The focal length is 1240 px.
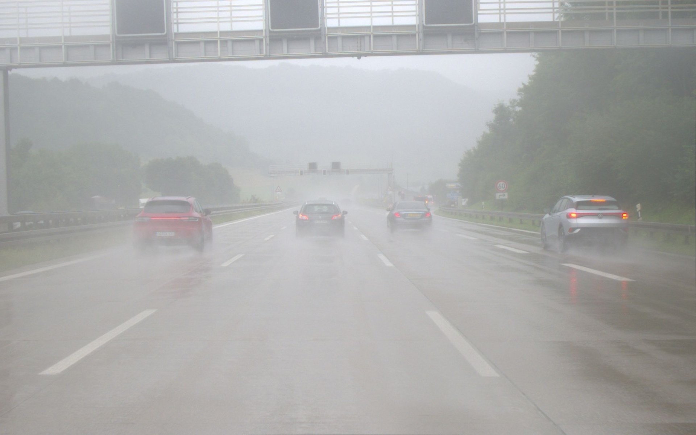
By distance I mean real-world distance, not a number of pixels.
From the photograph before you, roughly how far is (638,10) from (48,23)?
1609 centimetres

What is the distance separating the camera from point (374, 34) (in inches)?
1328

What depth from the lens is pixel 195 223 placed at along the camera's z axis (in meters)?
33.1

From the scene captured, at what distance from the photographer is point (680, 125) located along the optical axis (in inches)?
2055

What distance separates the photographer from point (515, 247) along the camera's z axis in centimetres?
7584

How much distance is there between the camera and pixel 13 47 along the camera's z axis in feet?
110

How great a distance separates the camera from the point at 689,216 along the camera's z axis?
5101 centimetres

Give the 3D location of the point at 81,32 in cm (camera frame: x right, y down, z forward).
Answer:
(-710, -482, 3340)

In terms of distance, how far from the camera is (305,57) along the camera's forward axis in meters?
33.7

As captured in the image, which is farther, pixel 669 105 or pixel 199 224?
pixel 669 105

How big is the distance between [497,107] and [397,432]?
2586cm

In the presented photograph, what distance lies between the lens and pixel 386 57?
33623 mm

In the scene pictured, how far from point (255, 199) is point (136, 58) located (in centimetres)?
499

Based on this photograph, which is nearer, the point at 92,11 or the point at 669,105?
the point at 92,11

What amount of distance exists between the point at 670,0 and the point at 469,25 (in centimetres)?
589

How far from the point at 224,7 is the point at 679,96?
84.8 ft

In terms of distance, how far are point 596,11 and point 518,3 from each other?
2715 mm

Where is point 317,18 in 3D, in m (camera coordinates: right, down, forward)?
(-0.78, -5.20, 33.48)

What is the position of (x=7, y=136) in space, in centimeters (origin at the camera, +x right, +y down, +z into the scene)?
(-925, -207, 3398)

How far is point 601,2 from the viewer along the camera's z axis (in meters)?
33.6
